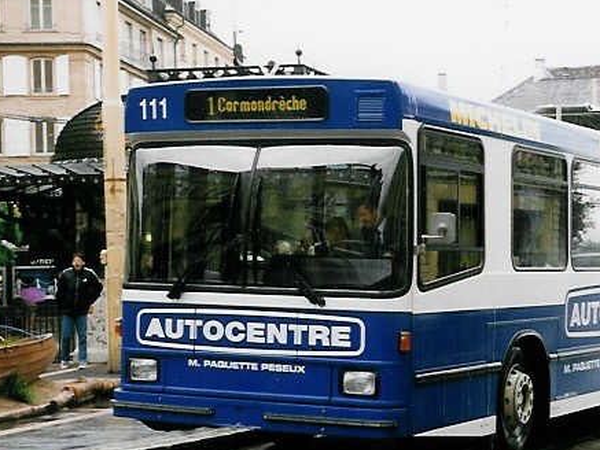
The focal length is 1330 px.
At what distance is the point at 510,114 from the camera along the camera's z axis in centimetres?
1094

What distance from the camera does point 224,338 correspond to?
9.82 m

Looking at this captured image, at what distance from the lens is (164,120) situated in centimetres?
1023

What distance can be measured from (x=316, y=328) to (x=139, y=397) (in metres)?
1.65

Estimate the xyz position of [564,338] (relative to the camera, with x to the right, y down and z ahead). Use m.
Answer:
(2.36, 1.01, 11.67)

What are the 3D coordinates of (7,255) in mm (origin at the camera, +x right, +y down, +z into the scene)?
(-9101, 985, 42517)

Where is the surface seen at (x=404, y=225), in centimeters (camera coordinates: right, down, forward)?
(73, 0, 932)

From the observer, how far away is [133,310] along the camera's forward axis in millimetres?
10290

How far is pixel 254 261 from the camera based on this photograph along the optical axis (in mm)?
9725

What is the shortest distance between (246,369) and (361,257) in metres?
1.22

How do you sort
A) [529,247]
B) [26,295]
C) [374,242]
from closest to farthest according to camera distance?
1. [374,242]
2. [529,247]
3. [26,295]

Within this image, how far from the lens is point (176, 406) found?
32.7ft

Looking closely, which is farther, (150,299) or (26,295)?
(26,295)

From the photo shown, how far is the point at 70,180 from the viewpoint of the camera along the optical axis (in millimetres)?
35117

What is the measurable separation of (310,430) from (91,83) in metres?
66.7

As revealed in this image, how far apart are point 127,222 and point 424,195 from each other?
236 cm

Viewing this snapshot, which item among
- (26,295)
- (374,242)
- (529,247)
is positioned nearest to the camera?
(374,242)

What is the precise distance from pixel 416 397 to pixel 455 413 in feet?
2.08

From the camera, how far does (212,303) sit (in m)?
9.87

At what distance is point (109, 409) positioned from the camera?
1449cm

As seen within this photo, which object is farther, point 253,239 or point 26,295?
point 26,295

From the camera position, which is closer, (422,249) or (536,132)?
(422,249)

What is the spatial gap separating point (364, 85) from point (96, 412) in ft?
20.3
